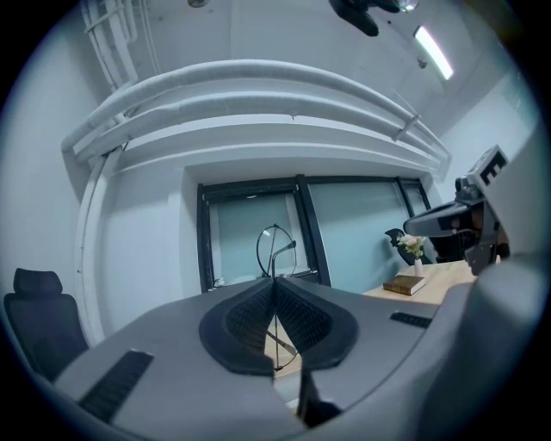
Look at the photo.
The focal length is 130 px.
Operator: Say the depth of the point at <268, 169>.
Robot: 100.6cm
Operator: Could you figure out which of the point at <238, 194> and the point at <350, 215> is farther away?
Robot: The point at <350, 215>
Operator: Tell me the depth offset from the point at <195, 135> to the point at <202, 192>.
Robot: 22.6cm
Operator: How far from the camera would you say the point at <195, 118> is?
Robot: 60.0cm
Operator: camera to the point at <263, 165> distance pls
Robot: 94.8cm
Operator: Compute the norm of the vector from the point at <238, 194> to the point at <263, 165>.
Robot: 30.9cm
